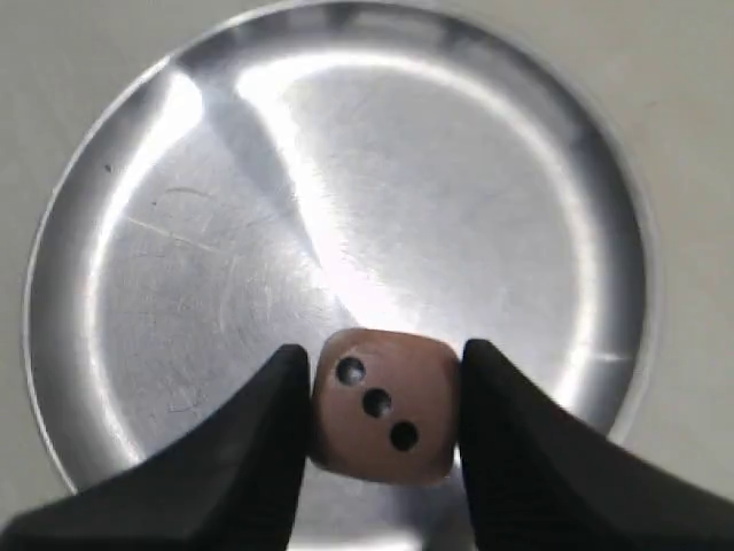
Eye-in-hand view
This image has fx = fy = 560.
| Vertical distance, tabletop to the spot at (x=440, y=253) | 0 centimetres |
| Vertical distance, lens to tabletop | 24 centimetres |
